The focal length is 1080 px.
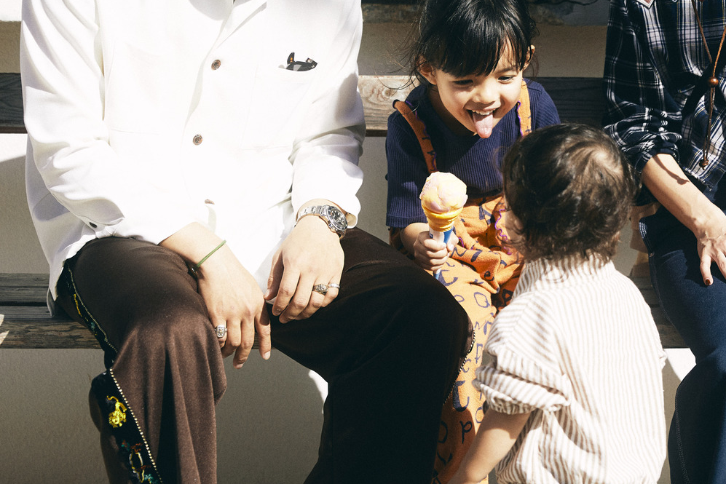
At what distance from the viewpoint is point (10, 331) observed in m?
2.29

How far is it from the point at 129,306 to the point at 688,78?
134 centimetres

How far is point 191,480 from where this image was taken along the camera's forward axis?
1.90 m

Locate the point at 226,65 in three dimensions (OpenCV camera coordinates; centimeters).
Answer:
(-29, -37, 230)

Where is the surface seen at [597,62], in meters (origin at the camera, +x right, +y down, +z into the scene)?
(0.65, -0.49, 2.93)

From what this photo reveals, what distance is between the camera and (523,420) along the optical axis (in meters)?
1.82

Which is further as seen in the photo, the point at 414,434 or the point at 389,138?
the point at 389,138

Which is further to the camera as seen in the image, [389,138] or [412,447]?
[389,138]

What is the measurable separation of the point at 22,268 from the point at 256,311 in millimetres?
1233

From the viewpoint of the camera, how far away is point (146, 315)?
1902mm

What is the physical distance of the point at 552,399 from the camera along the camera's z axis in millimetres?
1777

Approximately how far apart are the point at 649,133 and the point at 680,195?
0.19m

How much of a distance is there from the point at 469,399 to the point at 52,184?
0.92 metres

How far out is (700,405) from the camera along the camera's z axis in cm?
212

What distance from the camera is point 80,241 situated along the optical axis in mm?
2198

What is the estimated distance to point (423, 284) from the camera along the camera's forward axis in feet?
6.98

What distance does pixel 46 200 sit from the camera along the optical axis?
7.58 ft

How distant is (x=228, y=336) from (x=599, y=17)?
1.38 meters

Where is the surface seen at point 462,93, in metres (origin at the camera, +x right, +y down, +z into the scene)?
(0.21, -0.31, 2.27)

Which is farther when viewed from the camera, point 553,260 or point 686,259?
point 686,259

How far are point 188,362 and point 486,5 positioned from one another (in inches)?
37.2
